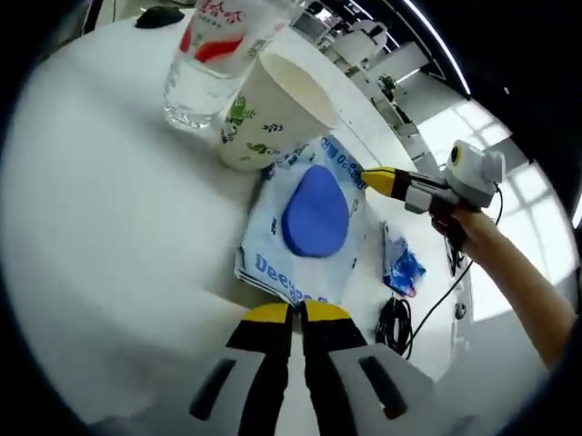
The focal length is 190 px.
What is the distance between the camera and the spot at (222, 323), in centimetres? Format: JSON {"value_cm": 10.1}
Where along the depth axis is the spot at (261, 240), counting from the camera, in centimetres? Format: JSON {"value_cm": 13.3}
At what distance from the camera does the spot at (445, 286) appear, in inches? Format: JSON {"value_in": 26.5}
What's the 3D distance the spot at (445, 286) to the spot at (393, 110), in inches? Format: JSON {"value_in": 124.1}
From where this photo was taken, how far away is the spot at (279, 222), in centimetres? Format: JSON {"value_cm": 15.1}
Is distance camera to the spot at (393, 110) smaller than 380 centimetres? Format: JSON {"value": true}
